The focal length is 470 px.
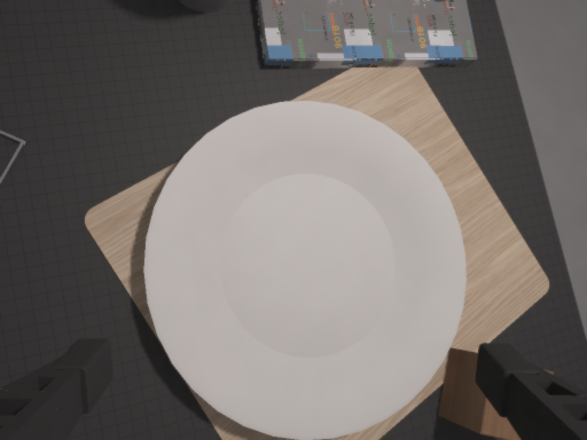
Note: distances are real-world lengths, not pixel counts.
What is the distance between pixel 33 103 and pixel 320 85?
218 millimetres

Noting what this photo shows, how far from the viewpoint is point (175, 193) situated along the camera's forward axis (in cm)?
32.7

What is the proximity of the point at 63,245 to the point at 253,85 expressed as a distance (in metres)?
0.19

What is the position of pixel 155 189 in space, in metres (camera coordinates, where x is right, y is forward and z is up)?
(-0.102, 0.345, 0.022)

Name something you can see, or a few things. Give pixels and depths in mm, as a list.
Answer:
- plate (305,269): 363 mm

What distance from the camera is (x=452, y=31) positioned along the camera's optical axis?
16.58 inches

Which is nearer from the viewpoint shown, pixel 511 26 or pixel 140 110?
pixel 140 110

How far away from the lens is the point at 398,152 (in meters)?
0.38

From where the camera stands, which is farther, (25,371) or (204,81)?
(204,81)

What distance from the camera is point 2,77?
0.33m

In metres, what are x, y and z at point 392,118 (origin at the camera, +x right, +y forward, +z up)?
(0.086, 0.408, 0.088)

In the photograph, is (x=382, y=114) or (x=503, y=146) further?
(x=503, y=146)

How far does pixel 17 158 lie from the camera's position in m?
0.32

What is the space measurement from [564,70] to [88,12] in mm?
1499

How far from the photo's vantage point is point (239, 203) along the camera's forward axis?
356 millimetres

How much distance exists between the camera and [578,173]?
1.39 metres

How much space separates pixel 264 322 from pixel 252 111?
0.514 ft

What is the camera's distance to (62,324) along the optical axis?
1.038 feet
